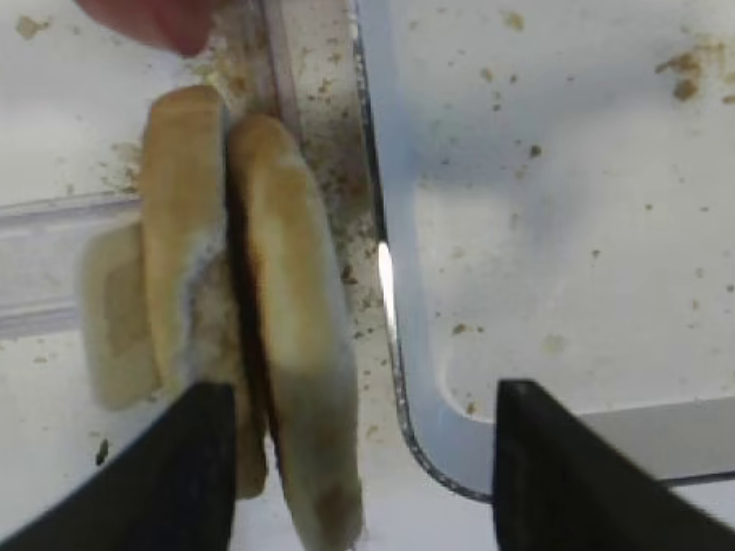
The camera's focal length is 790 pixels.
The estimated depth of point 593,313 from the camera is 223 millimetres.
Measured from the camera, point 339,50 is 203 millimetres away.
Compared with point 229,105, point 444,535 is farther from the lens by 43 millimetres.
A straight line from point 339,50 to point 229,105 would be 32 millimetres long.
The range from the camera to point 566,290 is 221 millimetres.
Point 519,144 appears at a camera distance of 208 millimetres.
